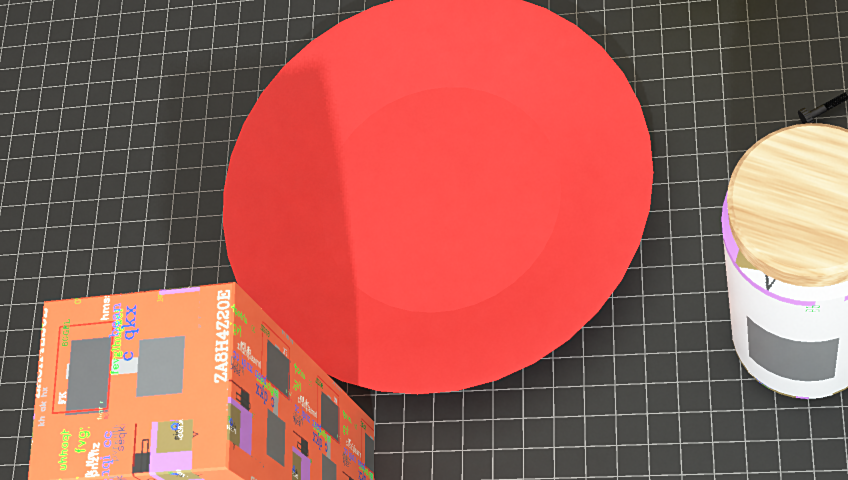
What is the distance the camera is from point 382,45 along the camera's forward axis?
717 millimetres

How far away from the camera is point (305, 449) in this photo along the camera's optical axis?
0.549 metres

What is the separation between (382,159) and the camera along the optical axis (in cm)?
70.5

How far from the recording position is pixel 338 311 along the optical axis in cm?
67.3

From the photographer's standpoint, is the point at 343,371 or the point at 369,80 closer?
the point at 343,371

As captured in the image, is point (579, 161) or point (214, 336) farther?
point (579, 161)

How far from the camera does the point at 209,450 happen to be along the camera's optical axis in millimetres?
467

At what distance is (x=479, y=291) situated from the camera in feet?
2.187

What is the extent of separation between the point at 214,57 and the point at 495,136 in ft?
0.540

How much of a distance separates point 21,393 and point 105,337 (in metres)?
0.236

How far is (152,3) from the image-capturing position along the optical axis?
77.8 centimetres

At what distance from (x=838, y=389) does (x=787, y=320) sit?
9.9 cm

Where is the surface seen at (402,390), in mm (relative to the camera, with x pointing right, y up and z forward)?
(-10, -67, 638)

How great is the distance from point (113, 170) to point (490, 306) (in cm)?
22.0

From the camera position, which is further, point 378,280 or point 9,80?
point 9,80

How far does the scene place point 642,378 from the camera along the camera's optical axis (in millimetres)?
638

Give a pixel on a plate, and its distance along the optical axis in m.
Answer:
(438, 192), 0.691 m

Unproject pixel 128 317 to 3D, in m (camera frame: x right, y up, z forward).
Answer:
(-0.102, -0.027, 0.493)
